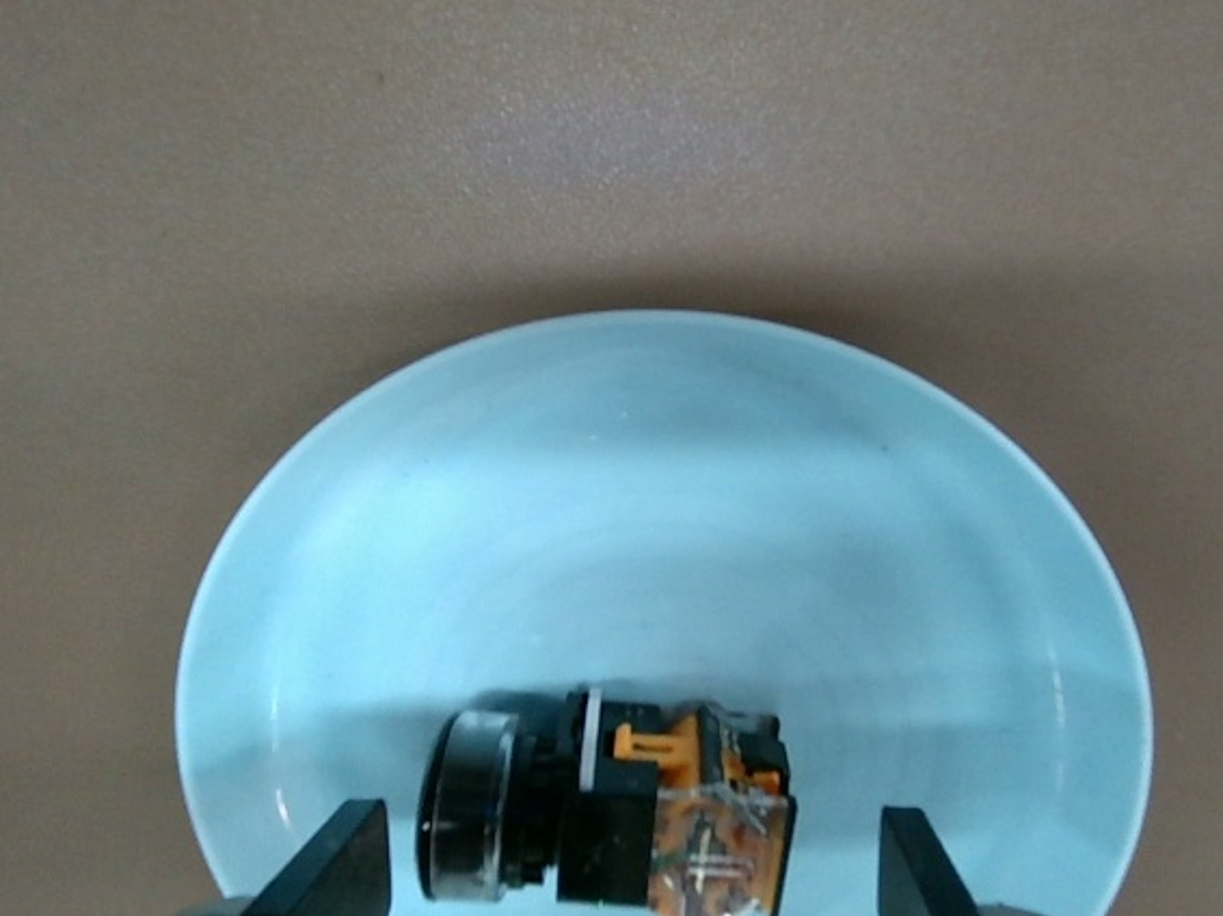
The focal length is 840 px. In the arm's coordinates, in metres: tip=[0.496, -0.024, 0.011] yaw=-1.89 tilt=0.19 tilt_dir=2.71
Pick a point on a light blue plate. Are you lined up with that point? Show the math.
Light blue plate: pixel (655, 506)
Going straight down, the gripper lands at: (641, 826)
Offset right in the picture ≈ 0.003 m
Offset up in the picture ≈ 0.061 m
Picture right, in the arm's axes = (cos(yaw), sin(yaw)) = (cos(-1.89), sin(-1.89)) = (-0.314, -0.949)
Picture up, in the arm's axes = (-sin(yaw), cos(yaw)) = (0.949, -0.314)
Move = offset right × picture right + offset up × picture up = 0.003 × (-0.314, -0.949) + 0.061 × (0.949, -0.314) = (0.057, -0.022) m
Goal = tip + move = (0.496, -0.024) + (0.057, -0.022) = (0.553, -0.046) m
Length of the move = √(0.057² + (-0.022)²) = 0.061 m
Lined up (within 0.02 m)? 0.061 ≥ 0.02, so no
